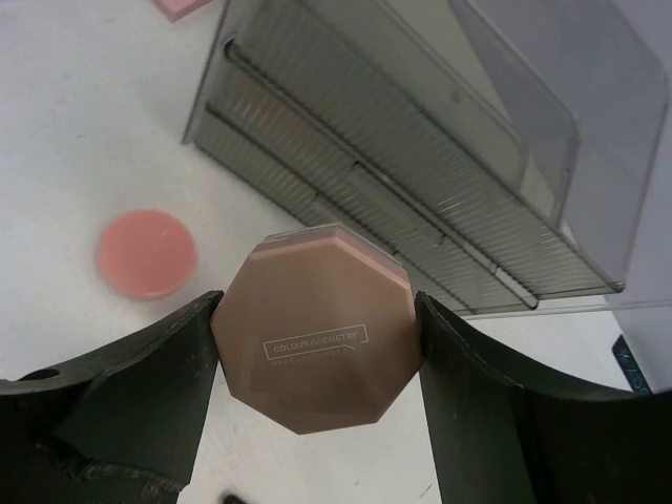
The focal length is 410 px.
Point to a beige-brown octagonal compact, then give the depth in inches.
[316, 348], 5 in
